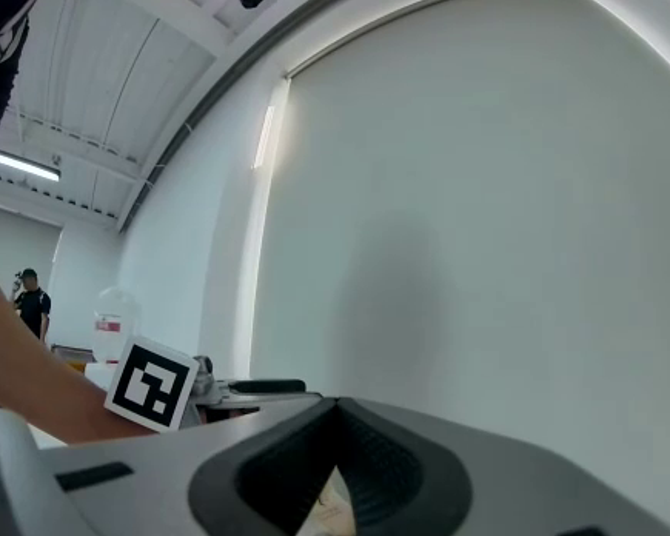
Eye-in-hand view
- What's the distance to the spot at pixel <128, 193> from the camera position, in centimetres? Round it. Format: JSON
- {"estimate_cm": 250}
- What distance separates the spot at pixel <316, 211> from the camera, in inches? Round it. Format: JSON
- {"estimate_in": 28}
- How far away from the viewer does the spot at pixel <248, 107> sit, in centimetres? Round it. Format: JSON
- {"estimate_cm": 95}
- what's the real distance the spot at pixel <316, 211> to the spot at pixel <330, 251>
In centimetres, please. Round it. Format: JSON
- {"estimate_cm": 16}
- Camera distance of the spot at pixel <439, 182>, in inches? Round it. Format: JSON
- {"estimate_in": 21}
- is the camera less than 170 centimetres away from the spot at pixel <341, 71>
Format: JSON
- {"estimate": true}
